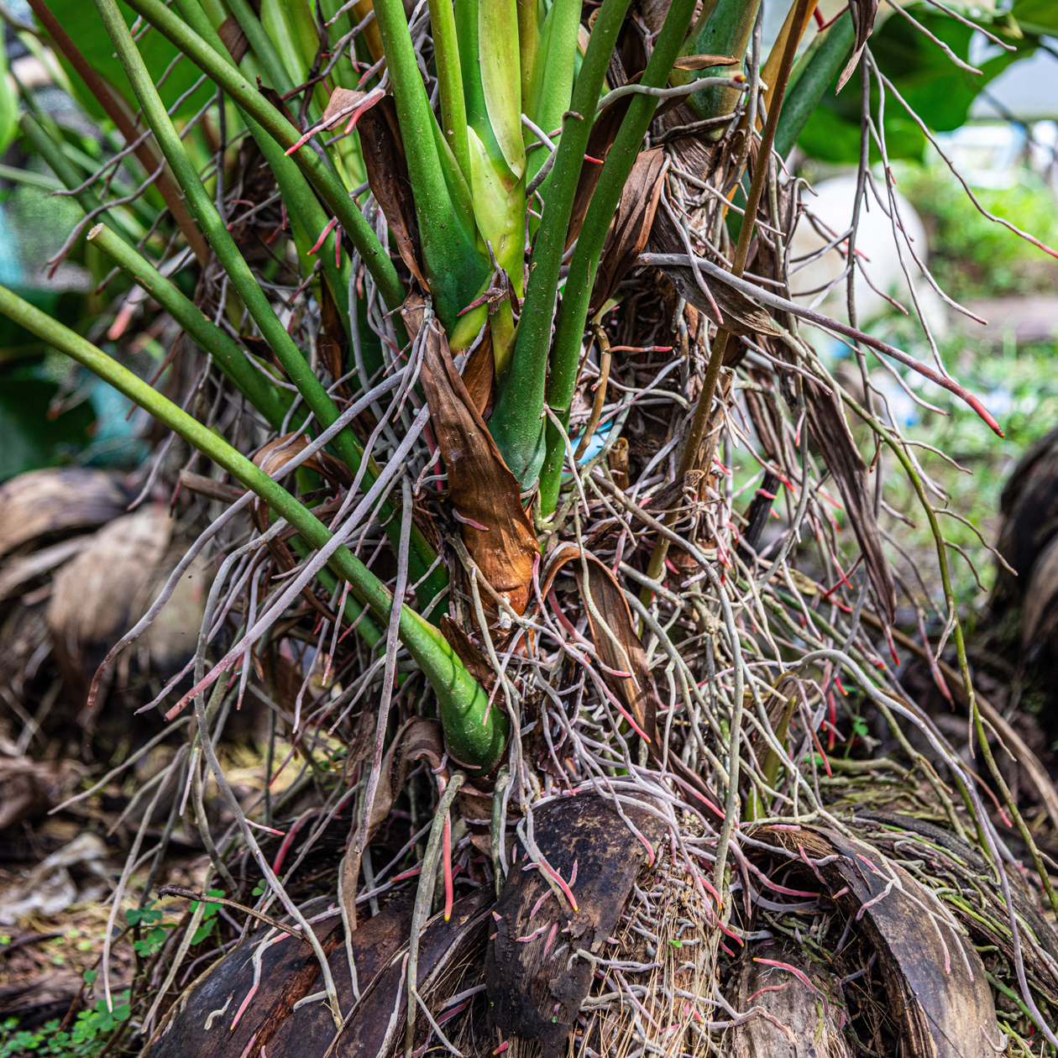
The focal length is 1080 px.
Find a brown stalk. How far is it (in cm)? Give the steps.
Position in the image: (598, 395)
Endpoints: (578, 459), (605, 332)
Span in pixels = sqrt((605 - 578)^2 + (459 - 332)^2) = 130 px
Actual span: about 7.5 cm
Depth = focal length * actual span / span in pixels = 1080 * 7.5 / 130 = 62.3 cm
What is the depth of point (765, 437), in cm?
73.3
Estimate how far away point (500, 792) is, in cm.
59.3
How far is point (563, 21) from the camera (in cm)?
58.0
